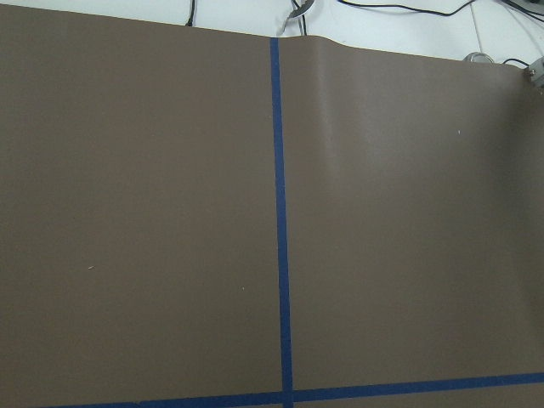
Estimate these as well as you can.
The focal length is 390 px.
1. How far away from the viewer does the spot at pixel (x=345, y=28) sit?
651 mm
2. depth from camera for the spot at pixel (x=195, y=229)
394 mm
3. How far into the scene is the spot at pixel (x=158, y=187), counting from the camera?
398 mm
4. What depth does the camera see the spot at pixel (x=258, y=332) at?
379 mm
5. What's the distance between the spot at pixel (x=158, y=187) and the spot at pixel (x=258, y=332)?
175 mm
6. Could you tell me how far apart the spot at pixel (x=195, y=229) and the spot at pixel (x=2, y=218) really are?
173 mm
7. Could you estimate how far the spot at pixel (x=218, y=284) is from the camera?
384 mm
